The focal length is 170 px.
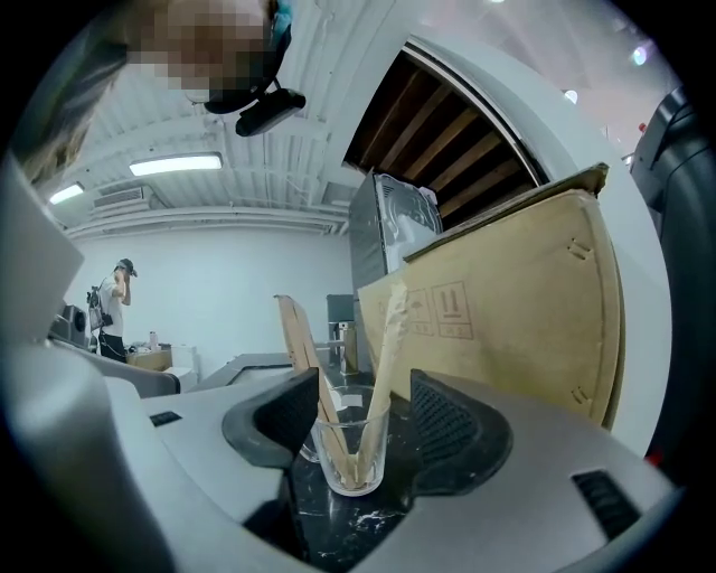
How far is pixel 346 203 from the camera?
2.301m

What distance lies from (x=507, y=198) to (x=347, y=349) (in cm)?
196.5

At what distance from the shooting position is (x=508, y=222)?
11.5 cm

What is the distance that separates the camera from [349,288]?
2.865 m

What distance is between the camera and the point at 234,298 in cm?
211.3

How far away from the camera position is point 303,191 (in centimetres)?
216.8

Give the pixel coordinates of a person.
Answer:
(115, 311)

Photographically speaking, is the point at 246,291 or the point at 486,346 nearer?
the point at 486,346

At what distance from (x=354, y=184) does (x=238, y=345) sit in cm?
267.1

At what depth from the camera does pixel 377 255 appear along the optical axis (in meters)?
0.960

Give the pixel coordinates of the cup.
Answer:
[351, 448]

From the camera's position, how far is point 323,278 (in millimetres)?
2725

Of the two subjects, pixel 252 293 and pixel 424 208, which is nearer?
pixel 424 208

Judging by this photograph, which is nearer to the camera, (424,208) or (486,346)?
(486,346)

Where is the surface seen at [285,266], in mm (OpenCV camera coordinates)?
(-1166, -333, 2517)

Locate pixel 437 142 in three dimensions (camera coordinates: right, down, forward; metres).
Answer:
(0.707, -1.323, 1.176)

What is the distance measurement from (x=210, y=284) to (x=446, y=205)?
3304mm

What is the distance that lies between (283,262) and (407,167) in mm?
2161

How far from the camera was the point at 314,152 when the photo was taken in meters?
1.647
